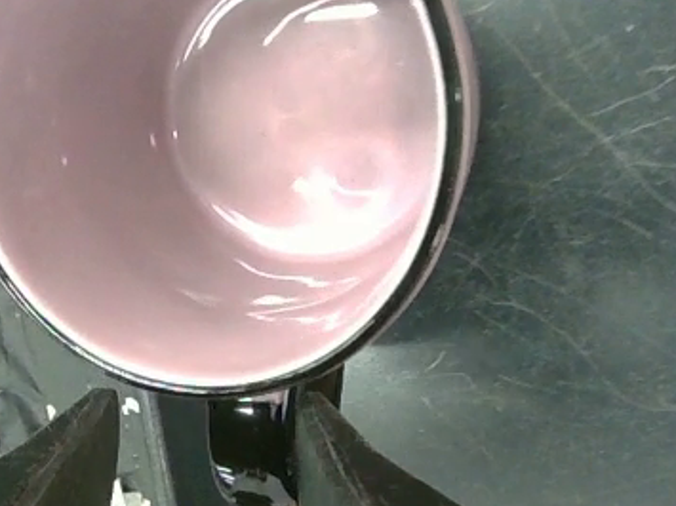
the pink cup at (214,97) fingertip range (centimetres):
6.6
